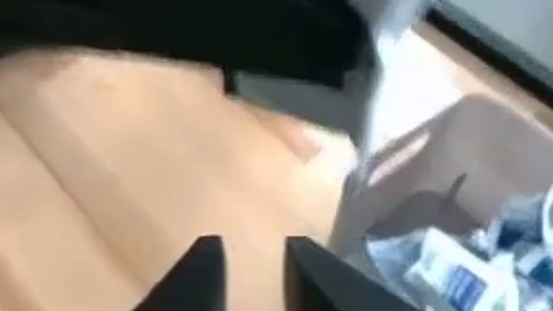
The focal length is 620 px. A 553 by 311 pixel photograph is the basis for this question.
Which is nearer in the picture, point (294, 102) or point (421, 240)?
point (294, 102)

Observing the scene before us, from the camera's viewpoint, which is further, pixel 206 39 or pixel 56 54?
pixel 56 54

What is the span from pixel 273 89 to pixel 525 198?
0.327 meters

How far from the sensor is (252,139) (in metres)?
0.442

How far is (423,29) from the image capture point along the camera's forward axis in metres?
0.563

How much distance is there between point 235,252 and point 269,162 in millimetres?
77

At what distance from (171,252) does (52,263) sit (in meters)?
0.070

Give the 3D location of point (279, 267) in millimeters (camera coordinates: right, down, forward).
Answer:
(1, 68, 380)

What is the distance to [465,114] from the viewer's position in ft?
1.296

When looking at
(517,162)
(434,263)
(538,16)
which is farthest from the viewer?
(538,16)

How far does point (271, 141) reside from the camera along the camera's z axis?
0.444 meters

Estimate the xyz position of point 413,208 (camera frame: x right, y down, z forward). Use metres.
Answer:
(0.089, 0.035, 0.425)

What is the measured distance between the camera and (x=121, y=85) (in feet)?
1.471

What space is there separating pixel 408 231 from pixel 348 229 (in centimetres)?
8.0

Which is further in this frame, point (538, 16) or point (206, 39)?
point (538, 16)

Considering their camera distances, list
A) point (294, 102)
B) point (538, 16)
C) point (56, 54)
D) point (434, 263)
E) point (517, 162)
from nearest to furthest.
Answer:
point (294, 102) → point (434, 263) → point (517, 162) → point (56, 54) → point (538, 16)

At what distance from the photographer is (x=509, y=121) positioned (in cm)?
39.0

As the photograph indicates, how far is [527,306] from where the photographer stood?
14.23 inches

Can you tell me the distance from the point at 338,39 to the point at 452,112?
12.35 inches

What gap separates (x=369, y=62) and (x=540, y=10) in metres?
2.367

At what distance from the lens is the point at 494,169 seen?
410 mm

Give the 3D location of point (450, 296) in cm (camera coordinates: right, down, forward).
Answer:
(9.4, 7.7, 35.3)

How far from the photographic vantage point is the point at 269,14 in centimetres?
9.2
